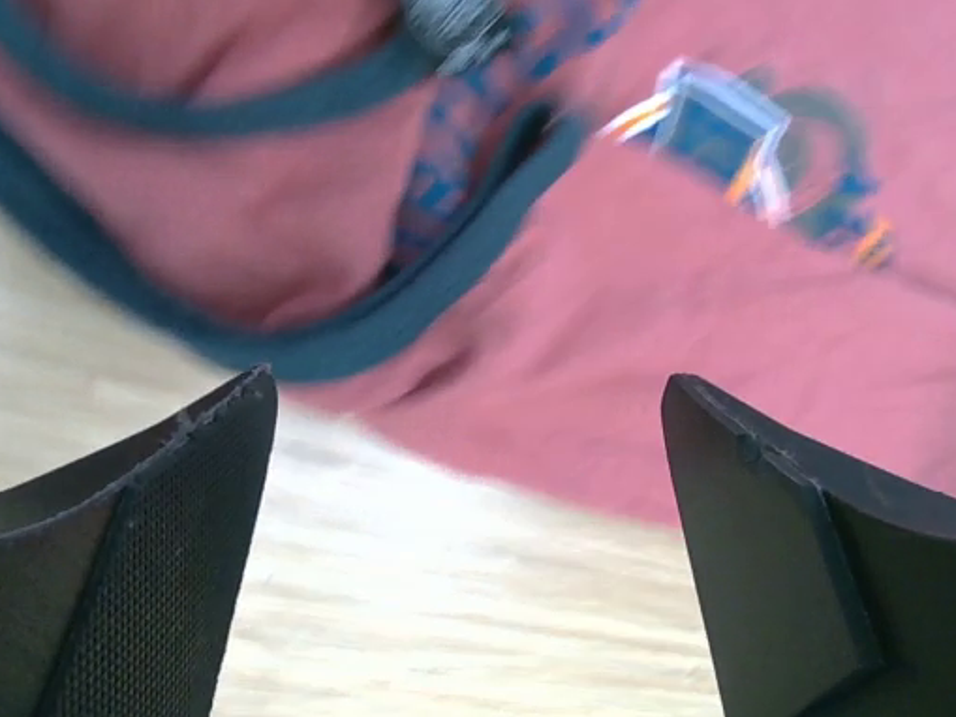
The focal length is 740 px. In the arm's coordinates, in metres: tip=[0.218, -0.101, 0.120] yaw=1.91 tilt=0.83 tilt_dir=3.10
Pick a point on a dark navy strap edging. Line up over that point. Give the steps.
Dark navy strap edging: at (384, 323)
Where the gripper would land: (368, 325)
Error right in the image ~ 0.004 m
Error up in the image ~ 0.001 m
Image right, in the arm's axes = (cos(yaw), sin(yaw)) = (cos(1.91), sin(1.91)) = (-0.333, 0.943)
Image up, in the arm's axes = (-sin(yaw), cos(yaw)) = (-0.943, -0.333)
Move = error right * image right + error up * image up = 0.004 * (-0.333, 0.943) + 0.001 * (-0.943, -0.333) = (-0.002, 0.003) m
Goal = tip + move = (0.218, -0.101) + (-0.002, 0.003) = (0.216, -0.098) m
Distance to move = sqrt((-0.002)**2 + 0.003**2) = 0.004 m
Lined up before the move (within 0.02 m)? 0.004 < 0.02, so yes
